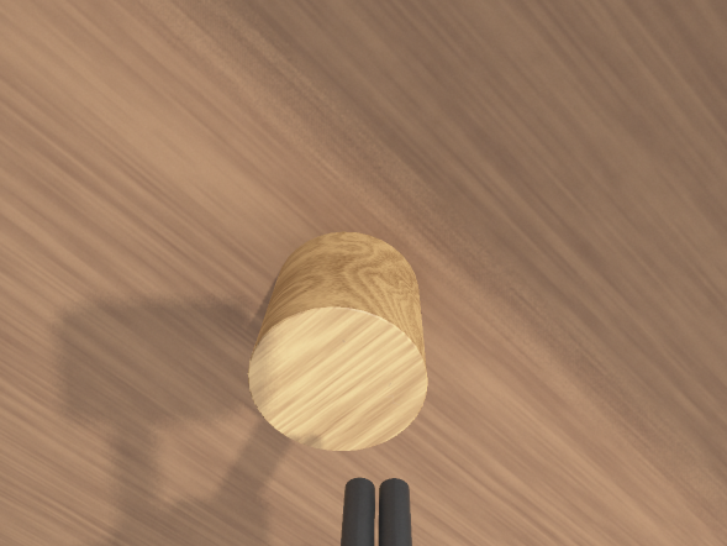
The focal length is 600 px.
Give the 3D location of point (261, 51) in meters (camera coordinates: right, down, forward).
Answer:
(-0.032, -0.069, 0.186)

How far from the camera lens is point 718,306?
0.22 meters

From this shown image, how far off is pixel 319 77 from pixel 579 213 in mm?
99

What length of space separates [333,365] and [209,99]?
0.09 m

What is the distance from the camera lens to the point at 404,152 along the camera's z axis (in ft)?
0.65

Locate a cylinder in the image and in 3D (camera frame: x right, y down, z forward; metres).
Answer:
[341, 345], at (-0.006, 0.021, 0.173)

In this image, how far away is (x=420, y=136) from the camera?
0.20 meters

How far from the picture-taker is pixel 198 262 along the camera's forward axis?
0.726ft

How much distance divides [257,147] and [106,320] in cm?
9.4

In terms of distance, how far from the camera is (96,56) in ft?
0.62

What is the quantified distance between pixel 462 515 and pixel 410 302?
0.453 feet

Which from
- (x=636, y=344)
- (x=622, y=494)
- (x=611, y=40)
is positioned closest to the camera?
(x=611, y=40)

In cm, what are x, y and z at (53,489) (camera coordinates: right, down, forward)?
(-14.3, 10.0, 27.9)

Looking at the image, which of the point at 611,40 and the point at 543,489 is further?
the point at 543,489

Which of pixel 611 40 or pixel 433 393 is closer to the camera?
pixel 611 40

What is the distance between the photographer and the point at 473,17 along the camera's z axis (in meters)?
0.18

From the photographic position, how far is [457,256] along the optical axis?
216 mm

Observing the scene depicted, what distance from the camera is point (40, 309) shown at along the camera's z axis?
233 millimetres
